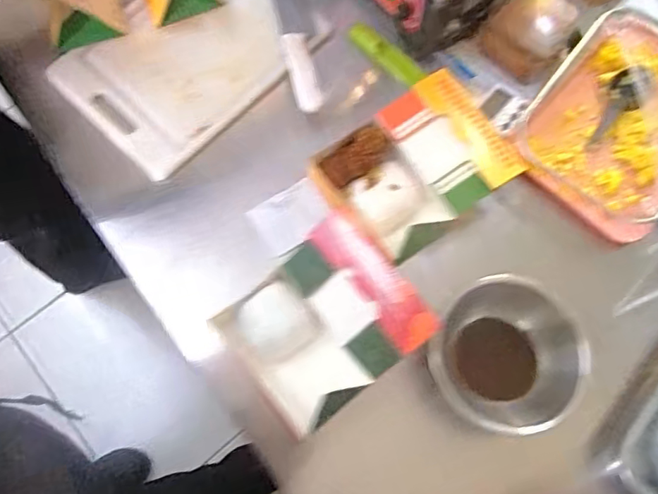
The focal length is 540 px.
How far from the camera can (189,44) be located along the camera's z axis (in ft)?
2.63

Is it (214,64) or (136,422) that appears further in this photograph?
(136,422)

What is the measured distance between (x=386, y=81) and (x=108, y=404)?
1.34 metres

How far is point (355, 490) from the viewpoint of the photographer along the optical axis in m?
1.03

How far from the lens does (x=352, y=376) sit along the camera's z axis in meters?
0.62

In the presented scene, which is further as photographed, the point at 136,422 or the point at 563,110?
the point at 136,422

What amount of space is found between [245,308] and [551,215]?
1.418ft

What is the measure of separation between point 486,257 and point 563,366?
0.789 feet

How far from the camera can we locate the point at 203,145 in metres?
0.76

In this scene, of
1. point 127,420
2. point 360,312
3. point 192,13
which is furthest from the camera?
point 127,420

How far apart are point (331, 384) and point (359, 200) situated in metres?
0.25

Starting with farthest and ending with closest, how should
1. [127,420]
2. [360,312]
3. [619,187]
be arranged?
[127,420] > [619,187] > [360,312]

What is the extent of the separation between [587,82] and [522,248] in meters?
0.26

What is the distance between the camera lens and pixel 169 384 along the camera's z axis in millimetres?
1661

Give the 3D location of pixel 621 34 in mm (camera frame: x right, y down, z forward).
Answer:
(426, -309, 788)

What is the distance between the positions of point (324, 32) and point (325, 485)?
0.83 metres

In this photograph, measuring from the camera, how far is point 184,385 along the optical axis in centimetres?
166.7

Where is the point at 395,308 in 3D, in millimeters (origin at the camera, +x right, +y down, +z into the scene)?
(72, 67, 588)

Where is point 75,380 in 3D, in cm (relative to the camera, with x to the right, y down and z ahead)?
(-76.7, 40.5, 163.8)

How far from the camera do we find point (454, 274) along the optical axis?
0.81 m

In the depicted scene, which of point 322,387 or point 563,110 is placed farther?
point 563,110

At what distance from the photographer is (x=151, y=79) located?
774 mm

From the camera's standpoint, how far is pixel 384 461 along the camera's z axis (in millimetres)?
1042
